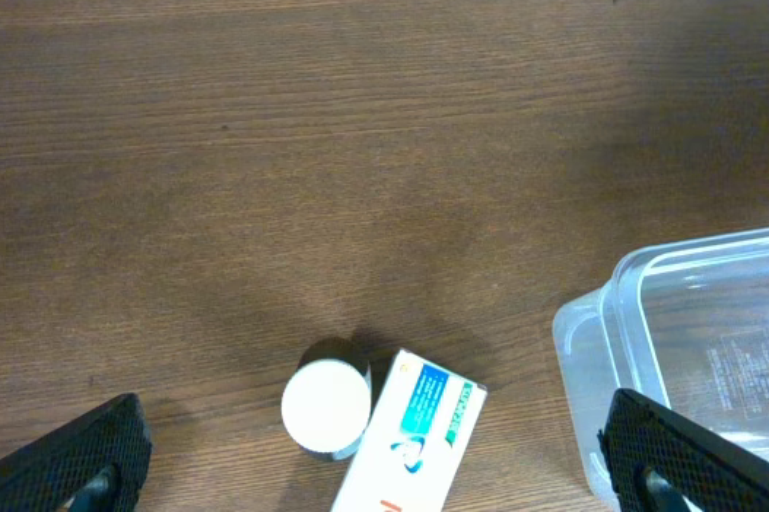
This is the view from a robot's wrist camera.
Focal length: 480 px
How much lateral travel brings the tool tip in line with the white cap?
left: 0.017 meters

Tell me how much farther the gripper must advance to line up with the white cap.
0.050 meters

